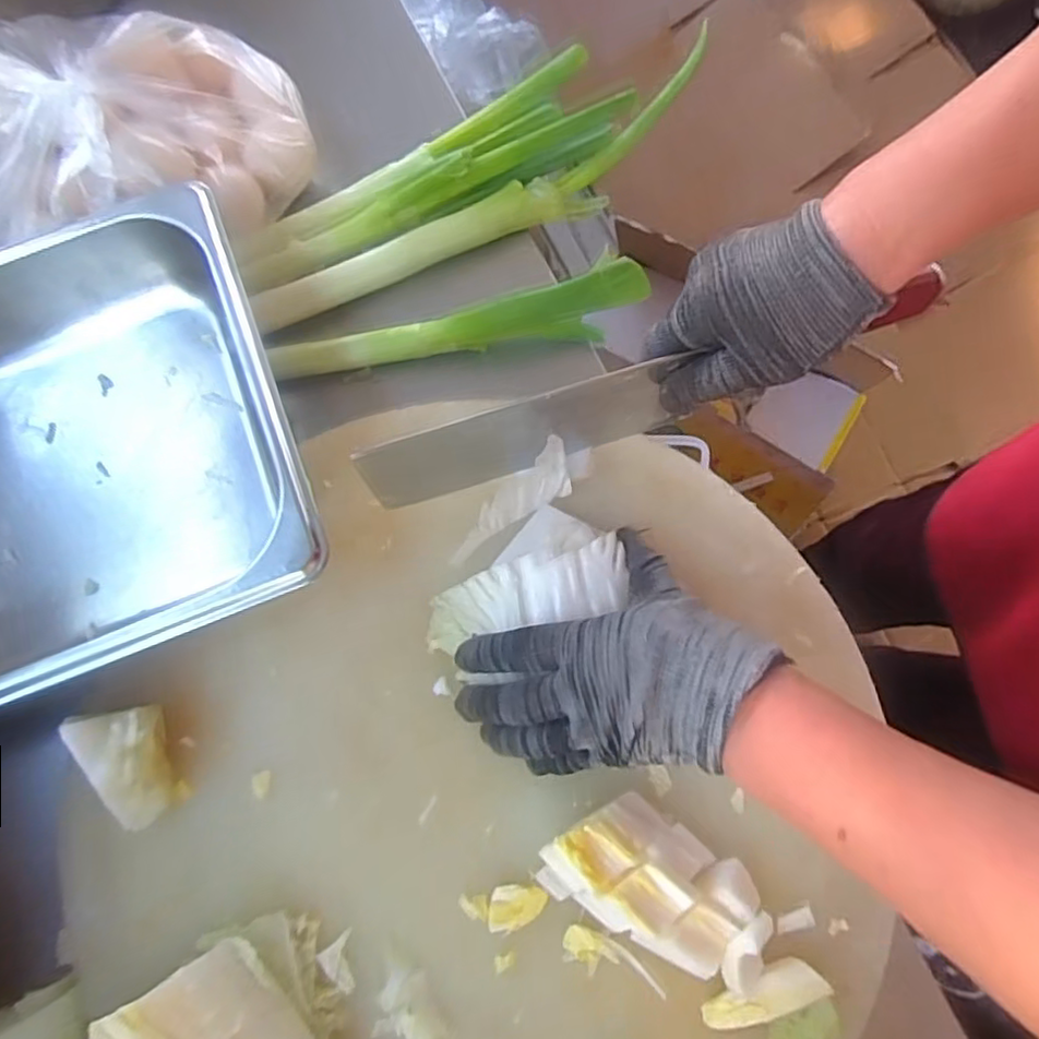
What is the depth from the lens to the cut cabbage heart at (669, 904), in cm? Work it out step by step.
Opposite edges: (547, 845), (760, 976)
Real size parallel to the image plane ≈ 12.9 cm
Size in the image = √((760 − 547)² + (976 − 845)²) = 250 px
Focal length ≈ 700 px
Depth = focal length × real size / size in the image = 700 × 12.9 / 250 = 36.1 cm
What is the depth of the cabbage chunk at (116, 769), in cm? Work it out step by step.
Opposite edges: (102, 714), (144, 829)
Real size parallel to the image plane ≈ 6.6 cm
Size in the image = √((144 − 102)² + (829 − 714)²) = 122 px
Depth = focal length × real size / size in the image = 700 × 6.6 / 122 = 37.9 cm
